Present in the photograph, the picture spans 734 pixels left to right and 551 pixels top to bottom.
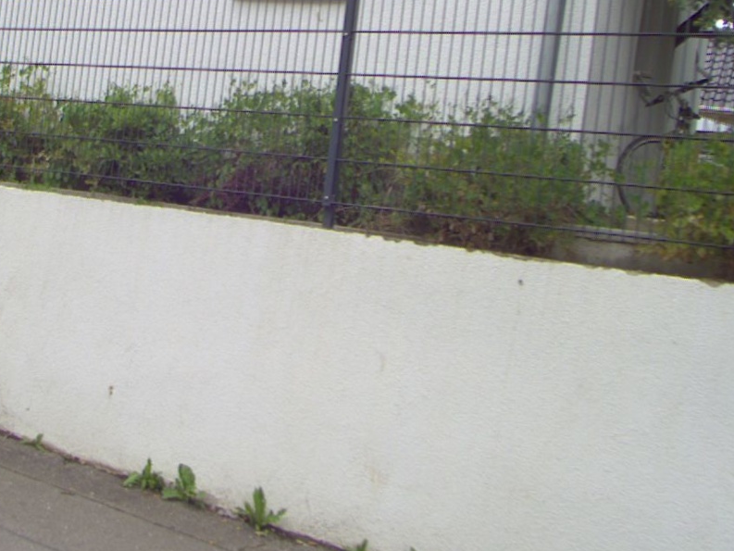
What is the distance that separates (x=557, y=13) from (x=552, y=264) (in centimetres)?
119

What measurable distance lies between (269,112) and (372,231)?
3.62 feet

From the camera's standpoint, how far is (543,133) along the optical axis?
5.06 m

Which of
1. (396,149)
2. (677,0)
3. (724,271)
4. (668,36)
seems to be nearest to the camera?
(677,0)

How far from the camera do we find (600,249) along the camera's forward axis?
471cm

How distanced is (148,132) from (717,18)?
10.5 ft

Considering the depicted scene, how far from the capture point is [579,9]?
526cm

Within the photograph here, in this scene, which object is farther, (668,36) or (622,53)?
(668,36)

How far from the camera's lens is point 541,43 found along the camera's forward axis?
15.4 ft

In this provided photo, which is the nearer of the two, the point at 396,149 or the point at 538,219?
the point at 538,219

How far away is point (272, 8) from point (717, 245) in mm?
3121

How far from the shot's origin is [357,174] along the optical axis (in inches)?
204

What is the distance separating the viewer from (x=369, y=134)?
5.31 meters

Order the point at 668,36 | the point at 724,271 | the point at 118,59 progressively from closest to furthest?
the point at 724,271 → the point at 118,59 → the point at 668,36

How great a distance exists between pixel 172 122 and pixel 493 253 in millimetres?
2489

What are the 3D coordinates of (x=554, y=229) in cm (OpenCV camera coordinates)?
(84, -21, 438)

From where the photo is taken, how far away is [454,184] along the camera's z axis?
4387 mm

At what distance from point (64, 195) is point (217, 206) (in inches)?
37.2

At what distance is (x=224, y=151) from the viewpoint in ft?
17.8

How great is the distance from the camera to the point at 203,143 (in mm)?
5559

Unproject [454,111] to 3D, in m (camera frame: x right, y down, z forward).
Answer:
(0.49, -0.91, 5.35)

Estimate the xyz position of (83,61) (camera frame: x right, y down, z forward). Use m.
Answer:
(-2.07, -1.51, 6.39)

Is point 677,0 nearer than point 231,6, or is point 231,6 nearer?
point 677,0
